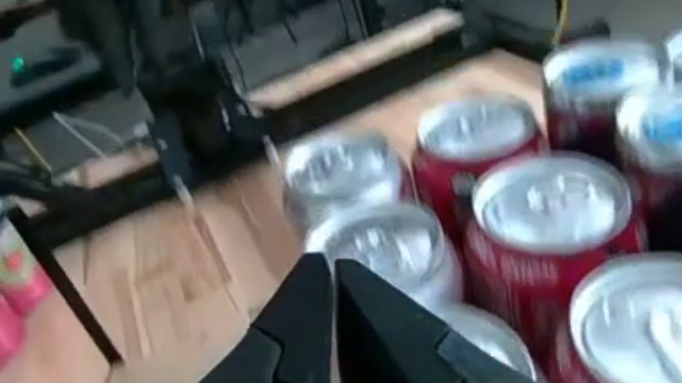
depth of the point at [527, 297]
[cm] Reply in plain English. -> Seen from the camera, the point at [527, 297] lies at a depth of 20.7 centimetres.
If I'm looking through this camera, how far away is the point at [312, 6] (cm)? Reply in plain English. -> In this image, the depth of the point at [312, 6] is roughly 366.0 centimetres.
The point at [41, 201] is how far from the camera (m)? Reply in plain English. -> The depth of the point at [41, 201] is 0.571 metres.
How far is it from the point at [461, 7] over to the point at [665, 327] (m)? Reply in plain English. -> As the crow flies, the point at [461, 7] to the point at [665, 327] is 3.304 metres.
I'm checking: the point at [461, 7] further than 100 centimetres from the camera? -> Yes
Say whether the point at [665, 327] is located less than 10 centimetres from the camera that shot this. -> No
